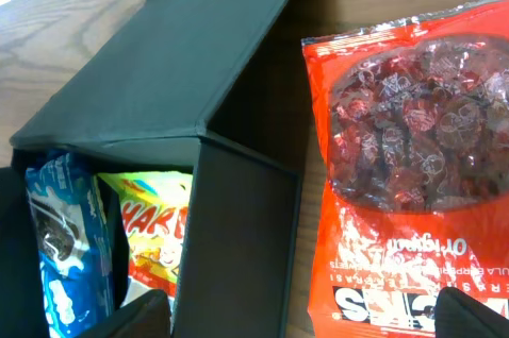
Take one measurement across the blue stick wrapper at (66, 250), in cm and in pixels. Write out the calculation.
True size ≈ 4.6 cm
Endpoints: (39, 254), (109, 244)
Apparent size = √((109 - 39)² + (254 - 244)²) = 71 px
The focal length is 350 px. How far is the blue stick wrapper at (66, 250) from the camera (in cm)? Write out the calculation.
Depth = focal length · true size / apparent size = 350 · 4.6 / 71 = 22.7 cm
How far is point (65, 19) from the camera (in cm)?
42.9
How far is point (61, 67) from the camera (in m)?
0.412
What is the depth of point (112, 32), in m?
0.360
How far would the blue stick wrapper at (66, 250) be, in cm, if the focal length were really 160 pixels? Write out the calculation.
Depth = focal length · true size / apparent size = 160 · 4.6 / 71 = 10.4 cm
